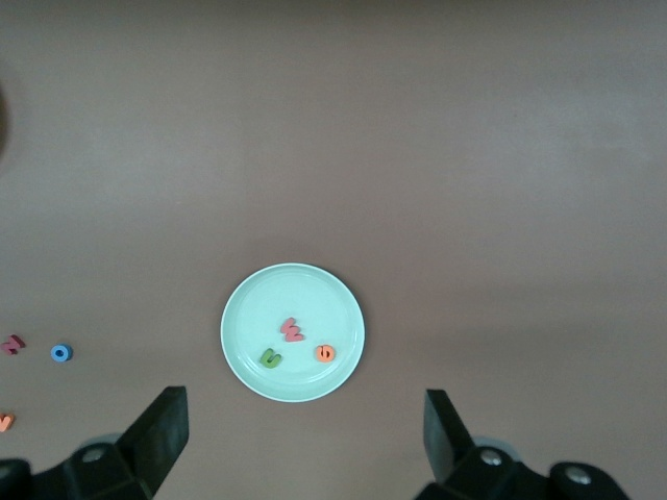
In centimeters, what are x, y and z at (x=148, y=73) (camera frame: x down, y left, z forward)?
(-24.0, 25.2, 53.8)

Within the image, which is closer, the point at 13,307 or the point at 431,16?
the point at 431,16

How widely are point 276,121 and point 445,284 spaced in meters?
0.326

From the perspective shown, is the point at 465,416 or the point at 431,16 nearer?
the point at 431,16

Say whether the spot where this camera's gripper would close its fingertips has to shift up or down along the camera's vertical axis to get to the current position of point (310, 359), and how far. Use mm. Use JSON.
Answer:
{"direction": "down", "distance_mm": 96}

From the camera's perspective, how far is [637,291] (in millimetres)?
574

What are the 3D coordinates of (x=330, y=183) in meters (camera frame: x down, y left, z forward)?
(-0.093, 0.007, 0.556)

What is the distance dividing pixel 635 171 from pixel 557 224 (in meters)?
0.129

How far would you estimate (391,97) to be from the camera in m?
0.543

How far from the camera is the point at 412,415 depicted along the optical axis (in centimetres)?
59.5

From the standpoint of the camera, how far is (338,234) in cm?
56.4

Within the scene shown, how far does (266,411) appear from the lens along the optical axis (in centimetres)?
59.4

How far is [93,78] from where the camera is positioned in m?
0.539

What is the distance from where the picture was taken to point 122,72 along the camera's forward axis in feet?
1.765

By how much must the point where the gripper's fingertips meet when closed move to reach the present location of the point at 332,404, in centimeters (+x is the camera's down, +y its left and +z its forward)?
(16.6, -0.6, 42.9)

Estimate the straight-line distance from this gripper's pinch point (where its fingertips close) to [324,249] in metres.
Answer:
0.408

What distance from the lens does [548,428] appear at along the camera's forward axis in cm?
59.7

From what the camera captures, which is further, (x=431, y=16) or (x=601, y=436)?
(x=601, y=436)

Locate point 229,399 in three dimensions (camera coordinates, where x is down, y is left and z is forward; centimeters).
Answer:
(21.8, 15.7, 59.2)

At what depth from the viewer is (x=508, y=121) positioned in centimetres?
54.7

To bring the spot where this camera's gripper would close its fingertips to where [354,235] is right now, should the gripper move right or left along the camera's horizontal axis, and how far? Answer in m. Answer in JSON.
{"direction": "right", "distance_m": 0.037}

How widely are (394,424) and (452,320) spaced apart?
0.586ft

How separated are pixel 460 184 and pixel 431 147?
6.5 cm

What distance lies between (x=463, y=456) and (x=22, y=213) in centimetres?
66.2

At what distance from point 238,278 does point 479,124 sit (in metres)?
0.397
